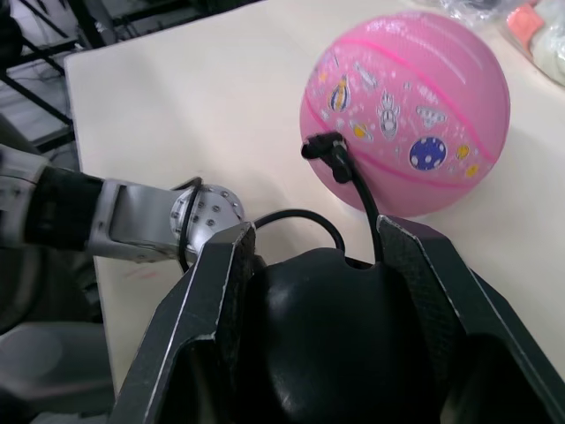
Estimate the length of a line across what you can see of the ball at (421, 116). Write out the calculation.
True size ~ 16.0 cm
Edges: (337, 39), (485, 175)
Size in pixels = sqrt((485 - 337)**2 + (175 - 39)**2) = 201 px
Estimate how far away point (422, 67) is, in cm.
23.5
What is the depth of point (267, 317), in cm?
7.6
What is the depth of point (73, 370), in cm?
36.7
